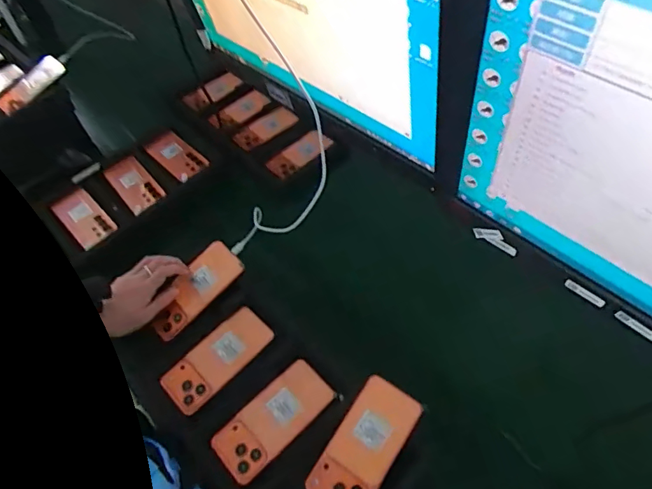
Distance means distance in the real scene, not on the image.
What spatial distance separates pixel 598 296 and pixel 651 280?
49 millimetres

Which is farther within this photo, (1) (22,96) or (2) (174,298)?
(1) (22,96)

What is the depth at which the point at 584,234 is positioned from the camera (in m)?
0.326

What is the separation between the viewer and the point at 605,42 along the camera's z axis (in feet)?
0.746

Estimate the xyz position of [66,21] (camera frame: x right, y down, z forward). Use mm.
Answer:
(-757, -651, 1357)

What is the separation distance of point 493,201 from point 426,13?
0.154 m

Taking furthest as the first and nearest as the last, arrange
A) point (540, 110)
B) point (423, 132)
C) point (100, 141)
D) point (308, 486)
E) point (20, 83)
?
point (100, 141) → point (20, 83) → point (308, 486) → point (423, 132) → point (540, 110)

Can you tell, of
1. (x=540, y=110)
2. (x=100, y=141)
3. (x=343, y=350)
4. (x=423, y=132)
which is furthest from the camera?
(x=100, y=141)

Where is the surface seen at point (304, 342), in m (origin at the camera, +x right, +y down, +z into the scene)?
(-0.032, 0.141, 0.670)

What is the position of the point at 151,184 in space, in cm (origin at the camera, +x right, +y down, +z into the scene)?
(-37.8, -13.1, 100.9)

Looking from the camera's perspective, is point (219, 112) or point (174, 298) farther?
point (219, 112)

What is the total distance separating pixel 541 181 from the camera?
1.059ft

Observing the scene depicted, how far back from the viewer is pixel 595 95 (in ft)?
0.821

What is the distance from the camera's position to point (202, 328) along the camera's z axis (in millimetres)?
689

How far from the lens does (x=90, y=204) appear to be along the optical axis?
96.1 cm

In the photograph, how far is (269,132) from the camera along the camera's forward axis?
111.9cm

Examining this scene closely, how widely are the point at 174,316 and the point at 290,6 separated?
0.477m

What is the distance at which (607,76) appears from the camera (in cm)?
23.9

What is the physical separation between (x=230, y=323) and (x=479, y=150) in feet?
1.531

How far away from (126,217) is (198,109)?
1.299ft

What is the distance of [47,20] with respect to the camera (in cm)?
135.2

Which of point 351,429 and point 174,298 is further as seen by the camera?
point 174,298

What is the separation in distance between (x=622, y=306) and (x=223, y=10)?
493 mm
